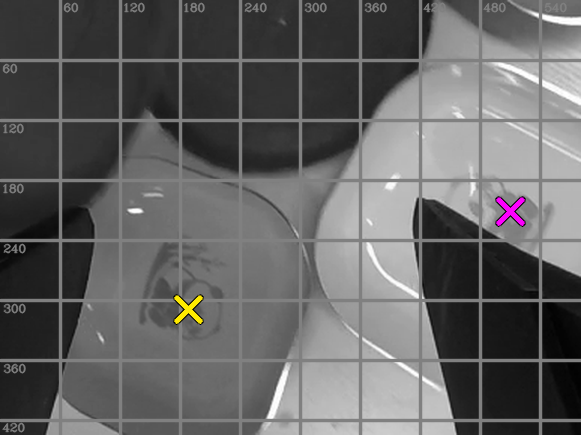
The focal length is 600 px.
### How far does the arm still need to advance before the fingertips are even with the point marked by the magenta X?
Estimated 7.9 cm.

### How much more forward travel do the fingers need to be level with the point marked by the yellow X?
Roughly 6.1 cm.

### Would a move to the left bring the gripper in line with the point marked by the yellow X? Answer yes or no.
yes

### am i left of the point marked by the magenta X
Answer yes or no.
yes

